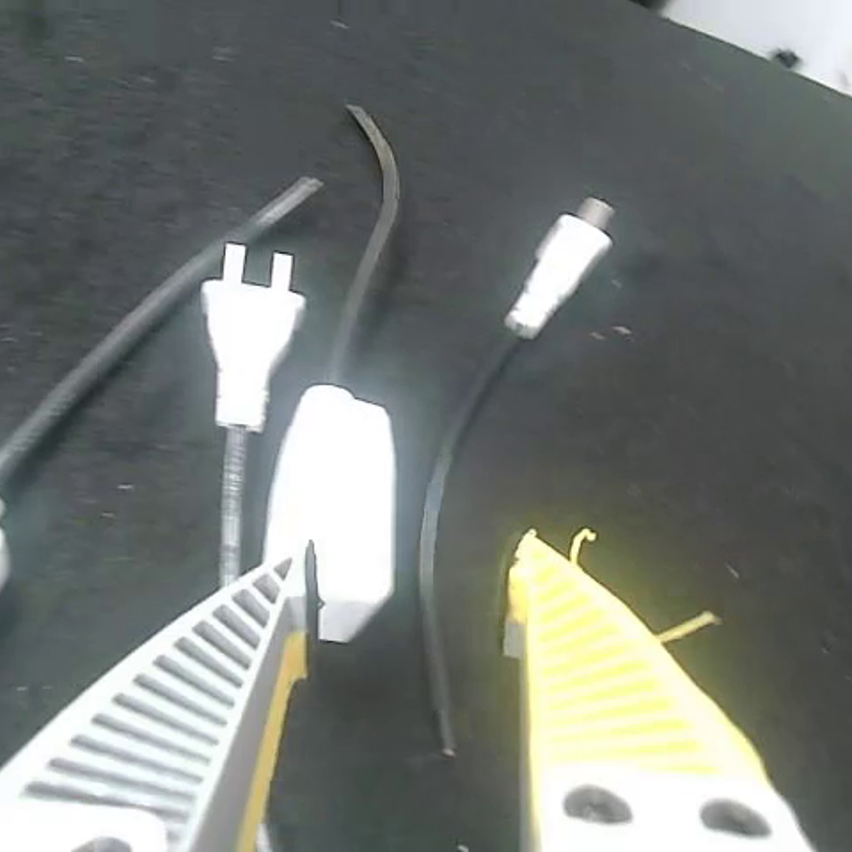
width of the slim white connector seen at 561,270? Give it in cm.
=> About 1.7 cm
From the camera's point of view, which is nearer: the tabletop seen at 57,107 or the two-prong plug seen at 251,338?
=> The two-prong plug
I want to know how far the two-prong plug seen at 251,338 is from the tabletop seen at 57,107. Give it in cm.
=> About 9.9 cm
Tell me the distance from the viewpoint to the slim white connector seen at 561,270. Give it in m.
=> About 0.258 m
